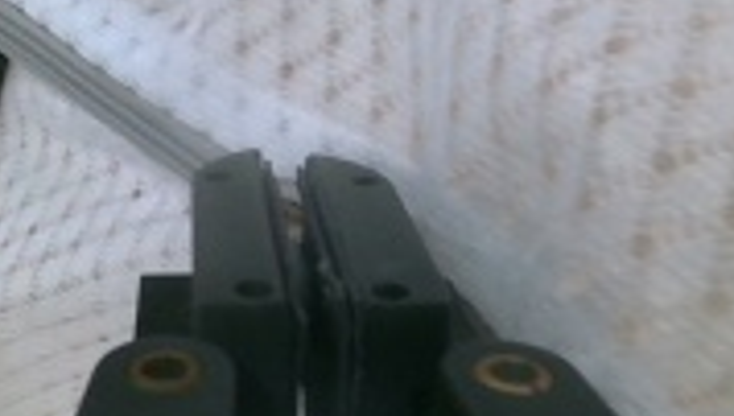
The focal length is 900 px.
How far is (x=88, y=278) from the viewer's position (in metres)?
0.145

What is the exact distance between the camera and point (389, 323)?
0.075 metres

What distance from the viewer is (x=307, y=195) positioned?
0.313 ft

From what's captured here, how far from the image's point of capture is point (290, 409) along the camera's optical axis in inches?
3.02

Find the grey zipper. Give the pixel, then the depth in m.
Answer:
(55, 63), 0.126 m

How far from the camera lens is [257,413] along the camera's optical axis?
0.076 m

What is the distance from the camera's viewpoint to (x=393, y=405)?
0.253 ft

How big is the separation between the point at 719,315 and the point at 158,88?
0.078m

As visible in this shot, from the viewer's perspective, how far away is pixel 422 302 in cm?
7.5

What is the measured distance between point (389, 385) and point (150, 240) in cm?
7.4

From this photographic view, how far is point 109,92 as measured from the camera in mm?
126

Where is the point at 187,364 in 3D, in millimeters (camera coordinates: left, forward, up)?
(14, 68, -12)

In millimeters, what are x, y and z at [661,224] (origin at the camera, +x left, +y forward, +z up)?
(-37, 122, -2)

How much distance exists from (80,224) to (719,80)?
0.315 ft

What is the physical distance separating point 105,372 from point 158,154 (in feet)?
0.223
